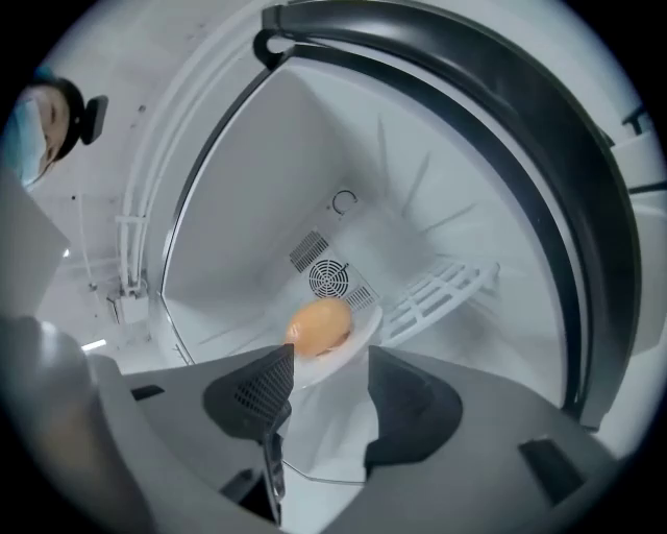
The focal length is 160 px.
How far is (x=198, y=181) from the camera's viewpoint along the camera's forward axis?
122 mm

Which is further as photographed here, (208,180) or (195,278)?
(195,278)

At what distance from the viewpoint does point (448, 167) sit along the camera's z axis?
70mm

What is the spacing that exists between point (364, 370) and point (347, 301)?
0.534 ft

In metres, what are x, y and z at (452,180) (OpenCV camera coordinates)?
(0.075, -0.053, 0.075)

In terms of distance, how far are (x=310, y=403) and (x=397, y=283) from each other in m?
0.299

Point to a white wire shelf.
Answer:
(439,292)

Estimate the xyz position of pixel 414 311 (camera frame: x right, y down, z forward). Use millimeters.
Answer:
(79, 41, 135)

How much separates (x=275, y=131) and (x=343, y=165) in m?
0.135

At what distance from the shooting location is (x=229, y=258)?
0.262 metres

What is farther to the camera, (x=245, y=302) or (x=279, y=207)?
(x=245, y=302)

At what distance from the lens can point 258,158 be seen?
0.148 meters

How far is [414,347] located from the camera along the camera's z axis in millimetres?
268

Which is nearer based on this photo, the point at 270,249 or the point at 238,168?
the point at 238,168

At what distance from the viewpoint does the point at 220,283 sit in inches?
11.59

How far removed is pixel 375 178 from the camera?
0.629 ft

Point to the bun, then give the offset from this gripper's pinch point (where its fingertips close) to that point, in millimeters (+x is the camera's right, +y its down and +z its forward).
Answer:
(321, 325), offset (-3, 14, 70)

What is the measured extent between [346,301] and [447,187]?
0.253 meters

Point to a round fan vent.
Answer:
(331,278)

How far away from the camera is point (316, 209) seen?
300mm
